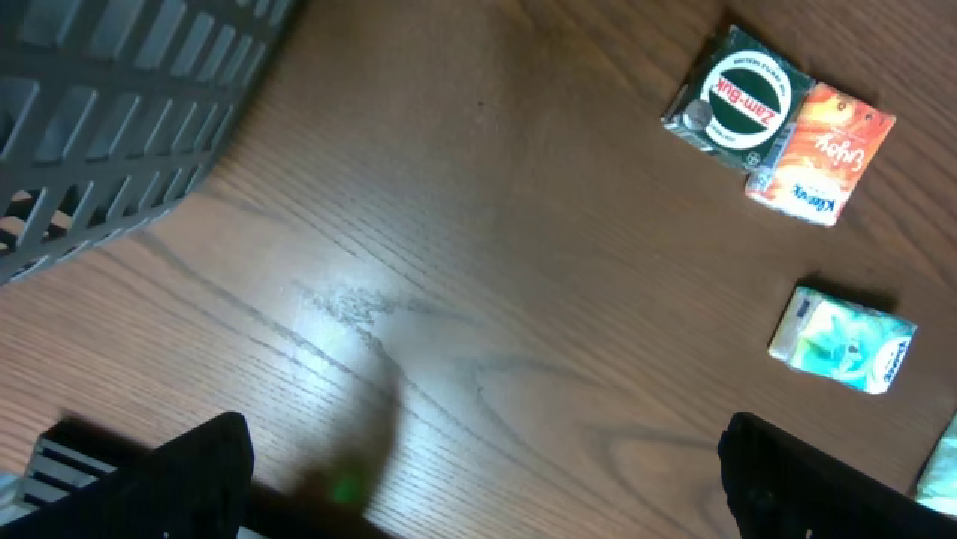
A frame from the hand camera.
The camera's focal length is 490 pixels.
- Distance and direction, both horizontal and vertical, from the gripper's aim to the grey basket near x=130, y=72? Roughly is fine.
- Roughly 12 centimetres left and 6 centimetres up.
- By how much should the gripper move forward to bring its tips level with the grey basket? Roughly is fine.
- The grey basket is 11 centimetres ahead.
